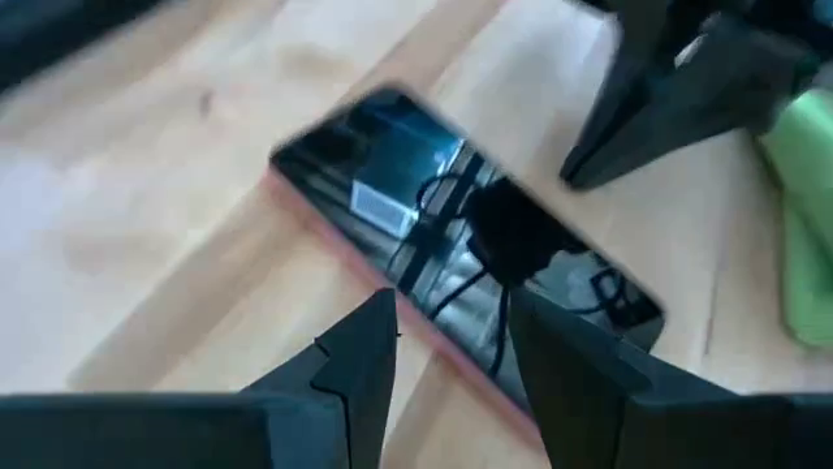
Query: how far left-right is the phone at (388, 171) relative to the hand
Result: left 2.2 centimeters
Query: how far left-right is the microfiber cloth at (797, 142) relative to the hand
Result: right 16.9 centimeters
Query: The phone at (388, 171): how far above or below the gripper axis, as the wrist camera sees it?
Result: up 2.5 centimeters
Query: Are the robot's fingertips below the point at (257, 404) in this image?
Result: no
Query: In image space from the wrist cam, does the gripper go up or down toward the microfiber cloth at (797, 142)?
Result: up
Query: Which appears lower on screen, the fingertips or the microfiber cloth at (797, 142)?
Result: the fingertips
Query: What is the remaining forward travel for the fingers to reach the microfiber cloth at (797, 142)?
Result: 10.7 centimeters
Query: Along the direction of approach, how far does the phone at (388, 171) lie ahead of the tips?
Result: 6.1 centimeters
